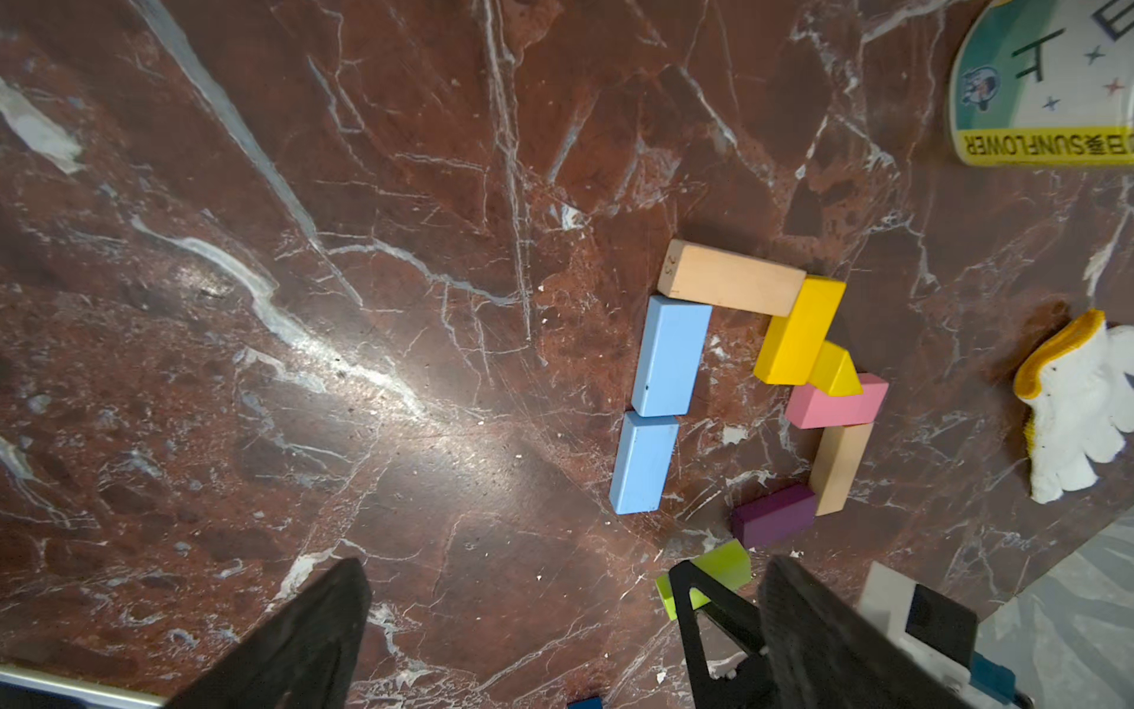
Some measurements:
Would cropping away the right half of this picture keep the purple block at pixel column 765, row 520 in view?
No.
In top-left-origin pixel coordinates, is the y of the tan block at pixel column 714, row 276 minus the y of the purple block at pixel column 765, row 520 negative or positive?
Negative.
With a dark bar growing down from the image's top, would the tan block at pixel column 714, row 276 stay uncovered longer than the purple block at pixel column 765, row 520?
No.
